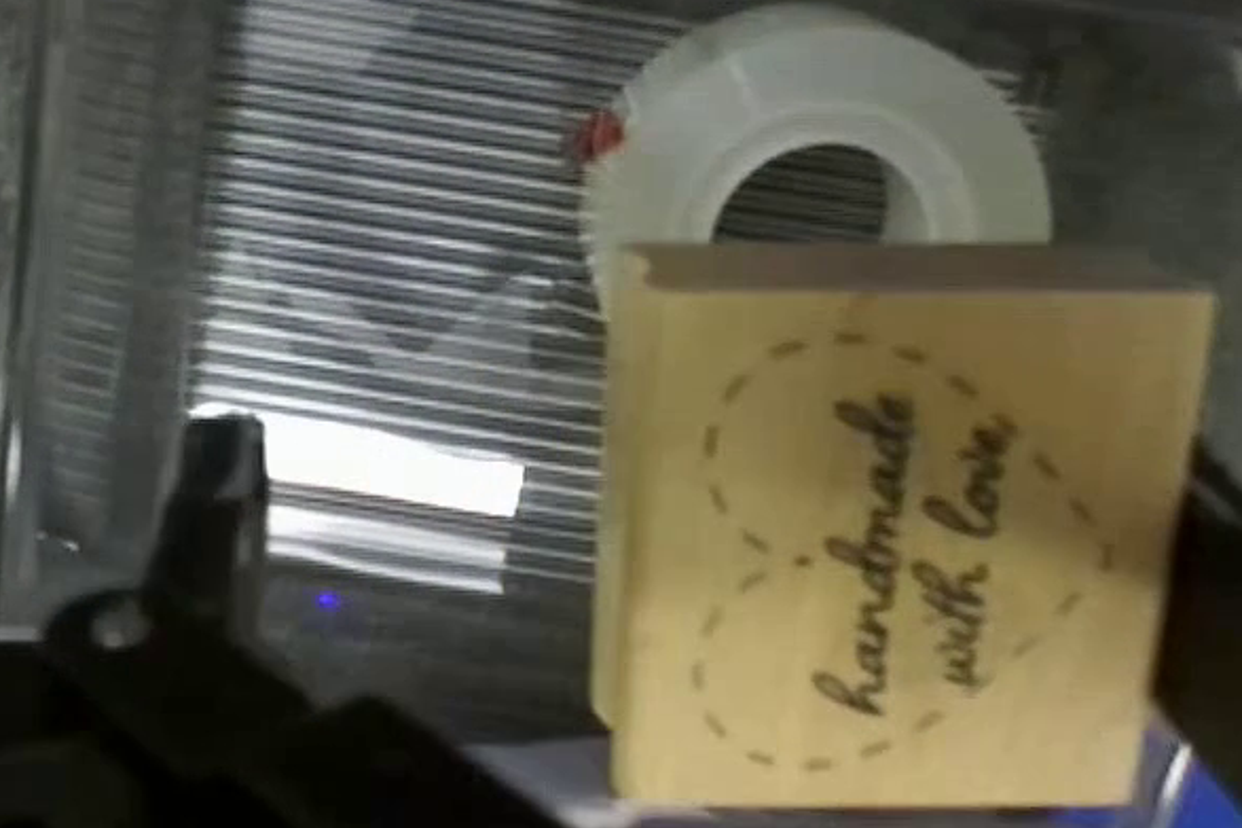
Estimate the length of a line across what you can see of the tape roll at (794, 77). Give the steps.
True size ≈ 5.1 cm
Opposite edges: (585, 174), (1012, 106)
Apparent size = sqrt((1012 - 585)^2 + (174 - 106)^2) = 432 px
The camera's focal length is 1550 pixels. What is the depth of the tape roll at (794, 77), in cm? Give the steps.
Distance from the camera = focal length * true size / apparent size = 1550 * 5.1 / 432 = 18.3 cm
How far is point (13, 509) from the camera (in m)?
0.22
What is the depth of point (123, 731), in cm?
10.4
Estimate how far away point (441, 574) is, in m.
0.22
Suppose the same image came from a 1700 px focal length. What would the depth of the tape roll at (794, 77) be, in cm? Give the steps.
Distance from the camera = focal length * true size / apparent size = 1700 * 5.1 / 432 = 20.1 cm
